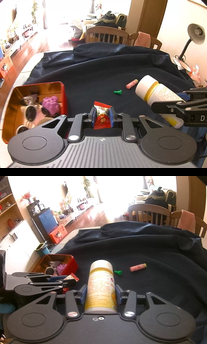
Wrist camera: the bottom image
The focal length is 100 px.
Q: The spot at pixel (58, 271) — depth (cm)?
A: 34.6 cm.
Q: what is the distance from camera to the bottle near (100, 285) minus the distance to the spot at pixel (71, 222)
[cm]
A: -283.6 cm.
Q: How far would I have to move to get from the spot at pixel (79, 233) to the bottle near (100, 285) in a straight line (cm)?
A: 54.5 cm.
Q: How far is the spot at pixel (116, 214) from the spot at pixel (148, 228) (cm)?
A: 271.3 cm.
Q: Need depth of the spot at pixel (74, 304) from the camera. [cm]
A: 6.8 cm.
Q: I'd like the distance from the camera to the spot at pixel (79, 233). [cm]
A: 59.1 cm.
